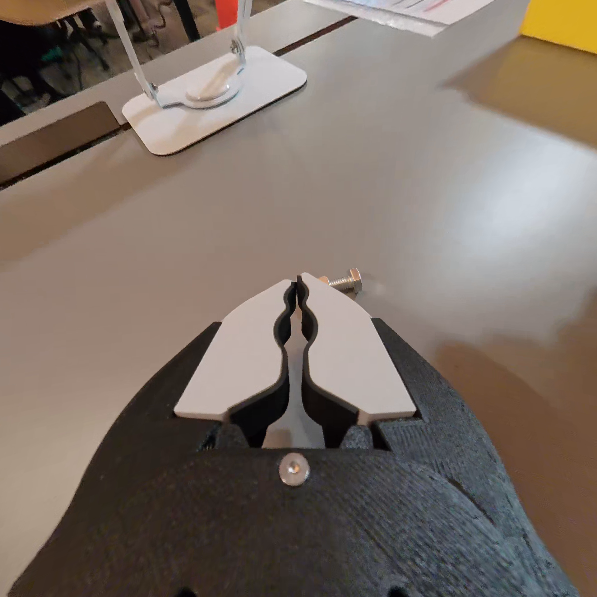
What depth would a depth sensor at the camera report for point column 573, row 568? 0.112 m
point column 479, row 43 or the bench at column 226, row 210 nearer to camera The bench at column 226, row 210
Does point column 547, row 73 appear closer to the camera than point column 307, row 5 in this picture? Yes
